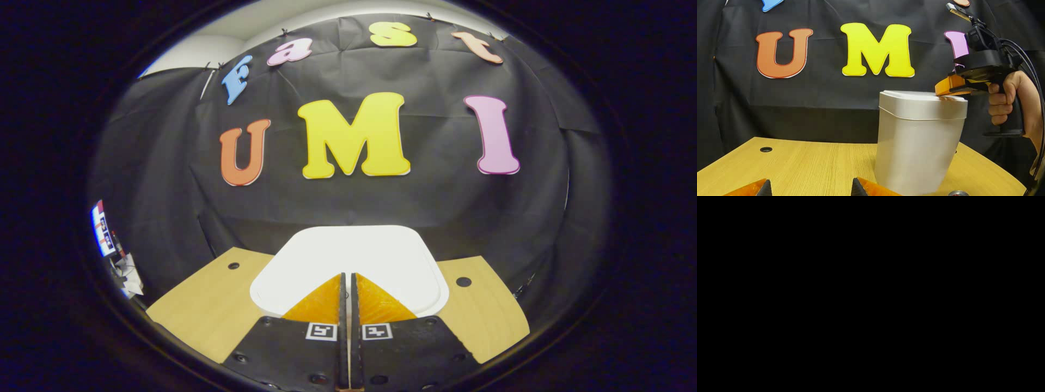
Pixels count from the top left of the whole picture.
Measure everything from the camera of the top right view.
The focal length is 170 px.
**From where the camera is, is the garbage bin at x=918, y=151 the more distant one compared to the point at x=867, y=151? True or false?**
False.

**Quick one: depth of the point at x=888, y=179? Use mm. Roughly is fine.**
About 361mm.

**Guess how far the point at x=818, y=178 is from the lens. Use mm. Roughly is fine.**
About 417mm.

